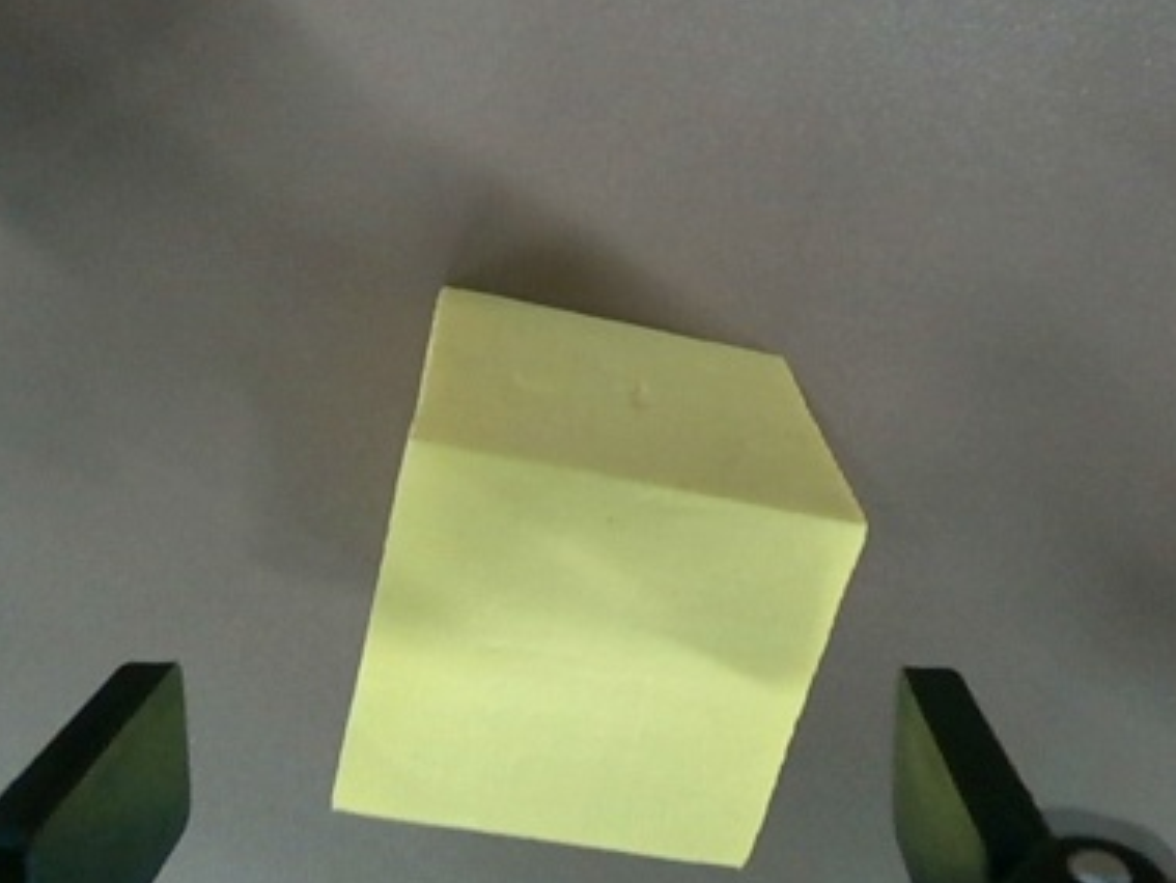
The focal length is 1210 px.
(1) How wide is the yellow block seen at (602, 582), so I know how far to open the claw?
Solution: 5.9 cm
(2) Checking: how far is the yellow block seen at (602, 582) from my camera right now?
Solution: 15.3 cm
